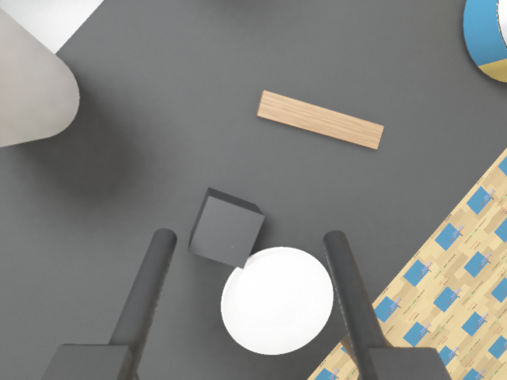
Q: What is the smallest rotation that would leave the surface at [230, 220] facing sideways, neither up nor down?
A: 90°
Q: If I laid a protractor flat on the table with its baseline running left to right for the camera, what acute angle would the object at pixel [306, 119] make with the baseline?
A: 15°
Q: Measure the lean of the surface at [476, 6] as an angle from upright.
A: 0°
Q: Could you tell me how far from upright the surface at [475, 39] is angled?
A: 0°
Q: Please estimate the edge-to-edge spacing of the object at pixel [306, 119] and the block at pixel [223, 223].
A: 5 centimeters
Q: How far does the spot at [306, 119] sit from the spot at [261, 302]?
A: 13 centimeters
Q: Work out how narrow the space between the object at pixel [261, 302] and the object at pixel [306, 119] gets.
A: 8 centimeters
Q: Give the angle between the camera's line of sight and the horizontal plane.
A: 77°
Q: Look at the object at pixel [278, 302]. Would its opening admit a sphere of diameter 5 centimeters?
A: yep
